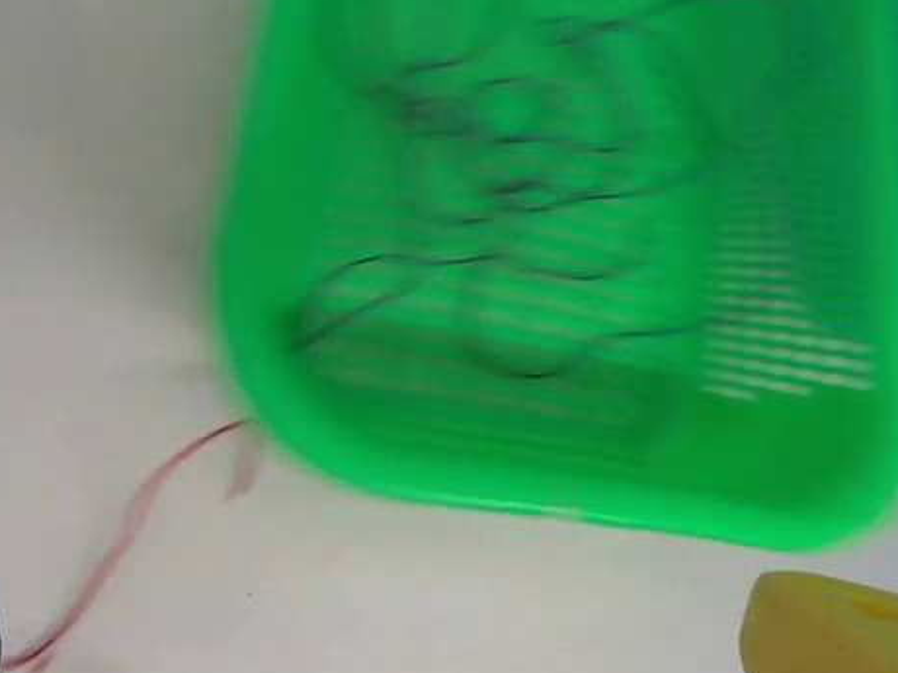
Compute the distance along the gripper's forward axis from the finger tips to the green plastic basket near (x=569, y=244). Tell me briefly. 10.8 inches ahead.
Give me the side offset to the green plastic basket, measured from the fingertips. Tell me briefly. 3.8 inches right.
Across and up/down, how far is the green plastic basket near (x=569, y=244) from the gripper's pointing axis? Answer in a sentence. The gripper should go 3.8 inches right and 2.0 inches down.
